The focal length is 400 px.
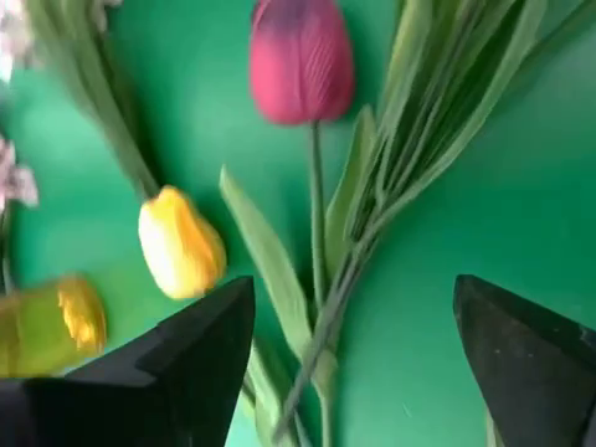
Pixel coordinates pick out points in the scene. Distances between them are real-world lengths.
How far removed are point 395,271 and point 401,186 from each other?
34 mm

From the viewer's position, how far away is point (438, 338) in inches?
5.63

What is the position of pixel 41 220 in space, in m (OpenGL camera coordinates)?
(-0.190, 0.002, -0.307)

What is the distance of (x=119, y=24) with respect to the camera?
0.210 metres

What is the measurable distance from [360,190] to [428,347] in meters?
0.063

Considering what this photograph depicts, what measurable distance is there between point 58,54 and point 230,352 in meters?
0.198

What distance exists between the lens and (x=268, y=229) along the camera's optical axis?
0.558ft

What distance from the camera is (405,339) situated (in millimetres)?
150

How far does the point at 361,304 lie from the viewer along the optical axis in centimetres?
15.7

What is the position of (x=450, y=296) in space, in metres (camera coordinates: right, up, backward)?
(0.052, -0.025, -0.134)

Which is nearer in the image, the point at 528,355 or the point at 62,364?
the point at 528,355

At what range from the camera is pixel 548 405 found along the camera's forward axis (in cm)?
7.0

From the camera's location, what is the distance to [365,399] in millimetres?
165

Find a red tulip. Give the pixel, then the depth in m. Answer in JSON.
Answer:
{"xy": [302, 62], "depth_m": 0.121}

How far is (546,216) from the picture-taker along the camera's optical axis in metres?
0.114

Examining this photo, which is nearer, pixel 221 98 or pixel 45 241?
pixel 221 98

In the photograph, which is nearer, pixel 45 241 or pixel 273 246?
pixel 273 246

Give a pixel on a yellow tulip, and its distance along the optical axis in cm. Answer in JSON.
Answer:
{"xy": [180, 242], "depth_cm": 18.0}

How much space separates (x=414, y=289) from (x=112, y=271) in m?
0.200
